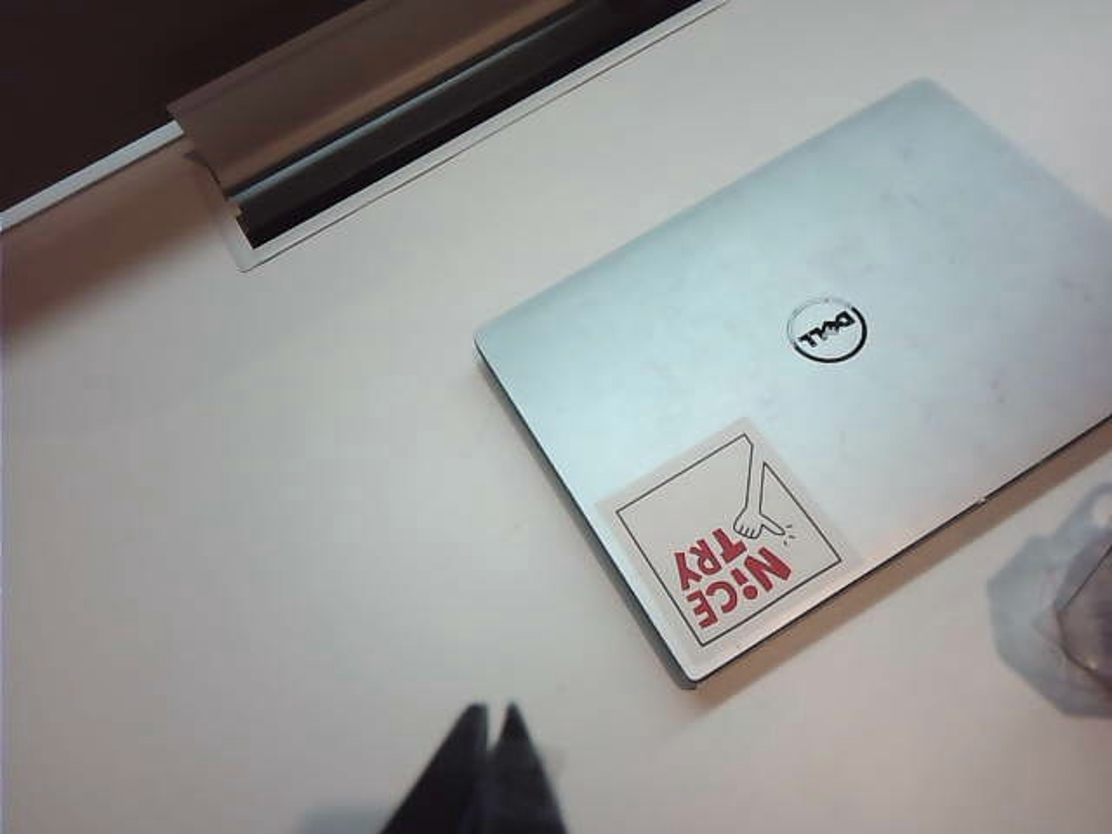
Q1. Is the round logo's width under 0.7 inches? Reply YES or NO.
A1. NO

Q2. Estimate the camera's range to the round logo. Roughly is fine.
A2. 17 inches

